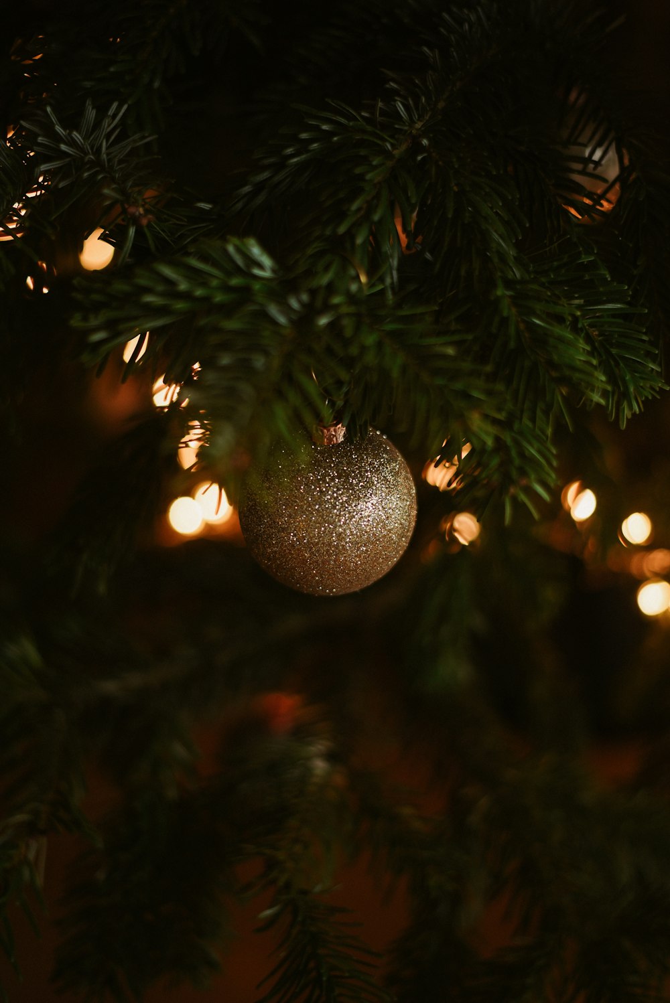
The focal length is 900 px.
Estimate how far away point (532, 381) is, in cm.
27.0
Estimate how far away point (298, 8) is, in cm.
38.0
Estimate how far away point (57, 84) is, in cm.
32.3
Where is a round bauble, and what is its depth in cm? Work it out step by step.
Location: (330, 515)
Opposite edges: (246, 541), (413, 485)
Size in the image = √((413 - 246)² + (541 - 485)²) = 176 px
True size ≈ 6.0 cm
Distance = focal length · true size / size in the image = 900 · 6.0 / 176 = 30.7 cm
